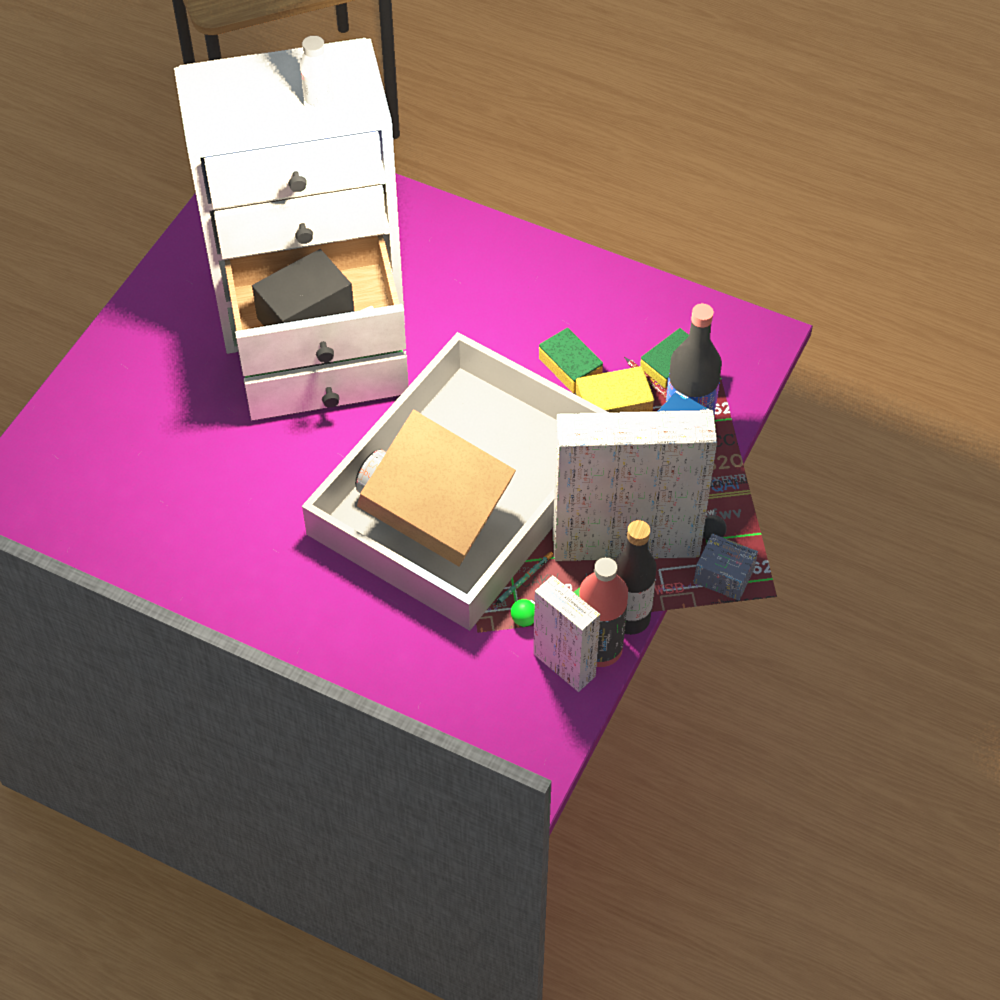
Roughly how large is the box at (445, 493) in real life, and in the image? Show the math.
Real size ≈ 17.6 cm
Opposite edges: (384, 457), (488, 518)
Apparent size = sqrt((488 - 384)^2 + (518 - 457)^2) = 121 px
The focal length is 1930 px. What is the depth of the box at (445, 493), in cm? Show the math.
Distance = focal length * real size / apparent size = 1930 * 17.6 / 121 = 280.7 cm
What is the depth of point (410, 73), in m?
4.548
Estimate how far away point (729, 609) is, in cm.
370.8
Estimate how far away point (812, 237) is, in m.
4.251
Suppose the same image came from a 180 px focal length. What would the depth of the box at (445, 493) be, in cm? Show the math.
Distance = focal length * real size / apparent size = 180 * 17.6 / 121 = 26.2 cm
